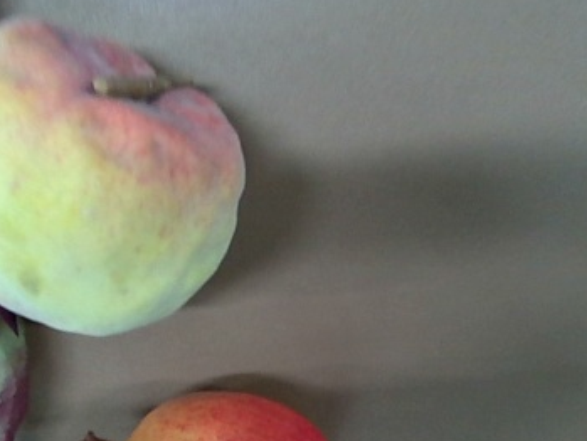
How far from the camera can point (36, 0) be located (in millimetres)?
193

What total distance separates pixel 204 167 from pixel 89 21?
76mm

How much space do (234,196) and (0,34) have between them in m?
0.06

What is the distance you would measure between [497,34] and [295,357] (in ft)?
0.38

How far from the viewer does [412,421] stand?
0.22m

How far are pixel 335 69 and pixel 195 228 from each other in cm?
7.5

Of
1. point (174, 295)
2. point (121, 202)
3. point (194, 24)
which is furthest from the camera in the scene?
point (194, 24)

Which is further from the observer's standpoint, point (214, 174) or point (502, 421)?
point (502, 421)

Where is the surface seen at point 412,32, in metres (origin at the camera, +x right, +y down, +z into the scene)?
(0.034, -0.053, 0.196)

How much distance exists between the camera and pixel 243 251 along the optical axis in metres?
0.21

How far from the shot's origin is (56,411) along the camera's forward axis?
0.22 metres

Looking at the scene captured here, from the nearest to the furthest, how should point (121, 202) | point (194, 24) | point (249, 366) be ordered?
point (121, 202), point (194, 24), point (249, 366)

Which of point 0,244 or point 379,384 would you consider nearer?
point 0,244

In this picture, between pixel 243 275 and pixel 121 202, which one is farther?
pixel 243 275

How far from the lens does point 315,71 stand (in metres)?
0.20

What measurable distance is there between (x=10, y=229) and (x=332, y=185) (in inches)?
3.94

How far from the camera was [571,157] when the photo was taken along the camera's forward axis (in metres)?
0.20

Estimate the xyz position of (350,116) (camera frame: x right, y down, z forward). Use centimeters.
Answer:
(1.7, -3.0, 20.0)

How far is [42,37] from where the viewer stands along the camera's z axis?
0.478 feet

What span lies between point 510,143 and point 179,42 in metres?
0.10

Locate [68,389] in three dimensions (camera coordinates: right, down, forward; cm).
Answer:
(-7.9, 5.9, 21.7)

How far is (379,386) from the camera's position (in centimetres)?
21.7

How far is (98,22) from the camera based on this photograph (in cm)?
19.4
